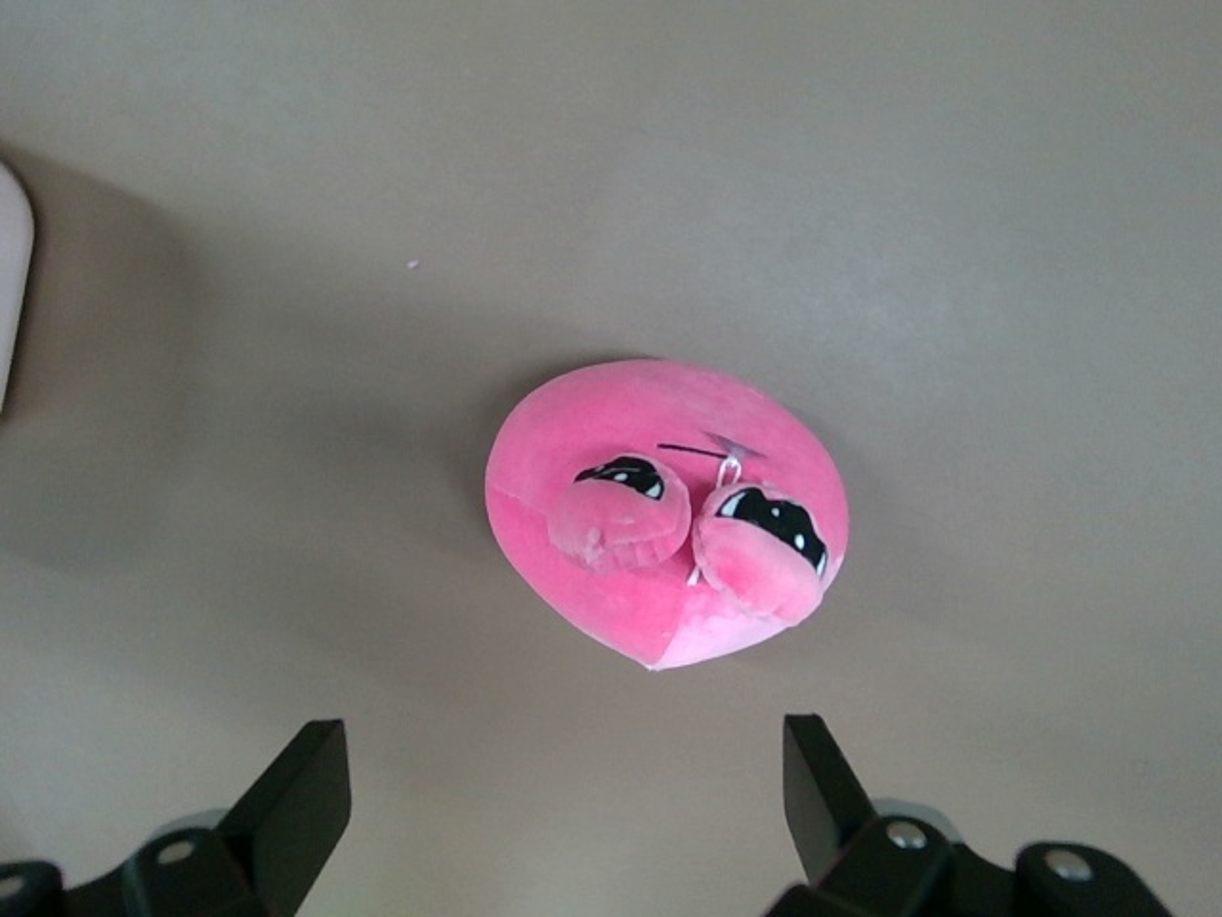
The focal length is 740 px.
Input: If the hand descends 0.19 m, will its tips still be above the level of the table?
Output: Yes
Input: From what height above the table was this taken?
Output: 0.445 m
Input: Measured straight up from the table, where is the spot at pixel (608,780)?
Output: 0.000 m
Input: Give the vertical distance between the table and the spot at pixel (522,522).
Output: 0.111 m
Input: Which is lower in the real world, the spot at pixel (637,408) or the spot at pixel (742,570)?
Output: The spot at pixel (637,408)
